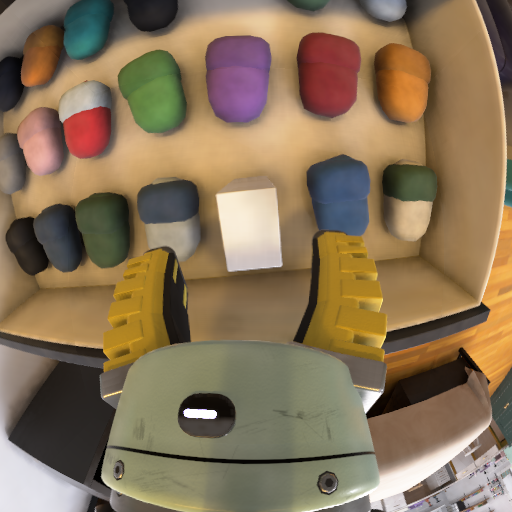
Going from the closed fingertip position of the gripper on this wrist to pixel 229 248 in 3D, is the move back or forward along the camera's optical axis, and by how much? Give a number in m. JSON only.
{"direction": "forward", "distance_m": 0.028}

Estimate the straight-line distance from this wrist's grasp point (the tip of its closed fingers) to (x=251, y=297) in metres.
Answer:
0.125

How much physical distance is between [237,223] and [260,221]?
0.014 metres

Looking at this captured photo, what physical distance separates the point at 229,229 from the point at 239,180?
8.6cm

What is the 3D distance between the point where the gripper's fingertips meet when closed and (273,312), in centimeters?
10.4

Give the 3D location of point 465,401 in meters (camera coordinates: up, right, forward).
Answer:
(-0.796, 1.147, 0.775)

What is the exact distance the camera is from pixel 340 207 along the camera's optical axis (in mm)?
209

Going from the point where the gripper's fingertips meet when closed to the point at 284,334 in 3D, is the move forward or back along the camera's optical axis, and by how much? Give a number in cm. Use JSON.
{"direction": "forward", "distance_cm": 6.4}

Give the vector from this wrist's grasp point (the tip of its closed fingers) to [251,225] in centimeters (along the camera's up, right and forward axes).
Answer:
(2.7, 0.3, 2.2)

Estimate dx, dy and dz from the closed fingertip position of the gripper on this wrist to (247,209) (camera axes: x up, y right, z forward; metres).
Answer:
(0.036, 0.001, 0.019)

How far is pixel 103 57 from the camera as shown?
0.177 m

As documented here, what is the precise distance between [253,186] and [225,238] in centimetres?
3.7

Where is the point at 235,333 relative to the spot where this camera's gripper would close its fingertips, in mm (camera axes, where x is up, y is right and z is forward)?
(-55, -11, 71)

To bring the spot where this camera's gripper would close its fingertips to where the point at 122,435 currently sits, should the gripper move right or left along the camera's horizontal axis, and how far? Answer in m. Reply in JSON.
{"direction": "left", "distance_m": 0.020}

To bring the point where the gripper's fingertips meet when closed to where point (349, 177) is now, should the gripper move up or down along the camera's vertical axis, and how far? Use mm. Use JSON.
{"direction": "up", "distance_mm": 79}

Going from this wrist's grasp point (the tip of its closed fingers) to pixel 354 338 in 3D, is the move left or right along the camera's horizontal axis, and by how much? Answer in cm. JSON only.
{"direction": "right", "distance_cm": 3.5}

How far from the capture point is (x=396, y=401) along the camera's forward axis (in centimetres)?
110.0

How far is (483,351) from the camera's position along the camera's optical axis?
46.48 inches

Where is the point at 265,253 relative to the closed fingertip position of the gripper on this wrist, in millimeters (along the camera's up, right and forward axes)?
(10, 11, 29)

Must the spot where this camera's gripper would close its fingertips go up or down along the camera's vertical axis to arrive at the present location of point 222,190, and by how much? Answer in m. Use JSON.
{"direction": "up", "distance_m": 0.049}
